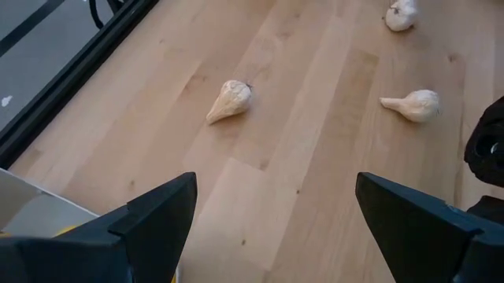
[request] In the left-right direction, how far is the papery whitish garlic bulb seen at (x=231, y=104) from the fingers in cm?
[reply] 3.7 cm to the left
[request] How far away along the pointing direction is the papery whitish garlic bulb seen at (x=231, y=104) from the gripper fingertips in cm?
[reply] About 20.7 cm
